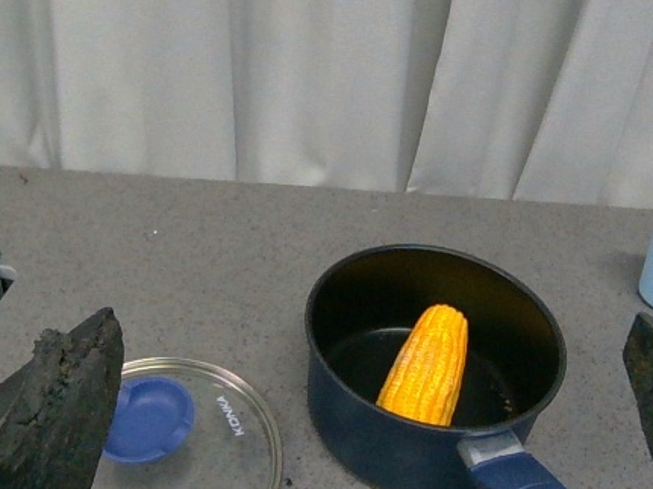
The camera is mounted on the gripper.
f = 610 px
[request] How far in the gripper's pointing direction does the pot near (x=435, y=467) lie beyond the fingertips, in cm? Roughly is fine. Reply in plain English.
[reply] The approach-axis offset between the TCP and the pot near (x=435, y=467) is 16 cm.
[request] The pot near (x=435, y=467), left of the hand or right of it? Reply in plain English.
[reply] The pot near (x=435, y=467) is positioned to the gripper's right.
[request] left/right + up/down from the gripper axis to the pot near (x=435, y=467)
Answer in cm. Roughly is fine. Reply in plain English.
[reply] The in-plane displacement from the gripper axis to the pot near (x=435, y=467) amounts to 6 cm right and 24 cm down.
